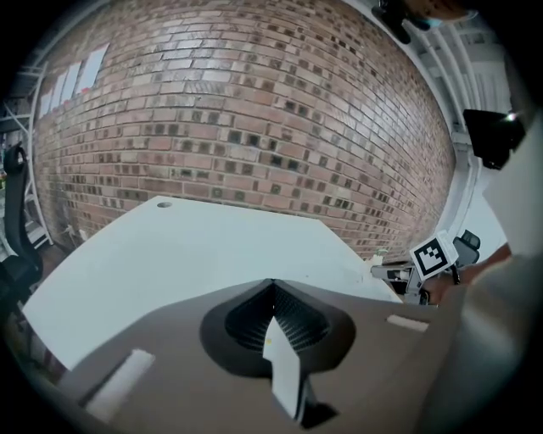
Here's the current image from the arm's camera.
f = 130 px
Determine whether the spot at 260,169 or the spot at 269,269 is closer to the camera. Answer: spot at 269,269
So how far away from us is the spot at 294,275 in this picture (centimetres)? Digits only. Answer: 26.2
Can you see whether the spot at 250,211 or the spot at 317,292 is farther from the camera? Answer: spot at 250,211
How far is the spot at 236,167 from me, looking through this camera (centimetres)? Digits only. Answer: 50.0
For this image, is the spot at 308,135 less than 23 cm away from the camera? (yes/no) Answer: No
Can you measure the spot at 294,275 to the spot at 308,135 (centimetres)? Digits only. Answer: 54.8
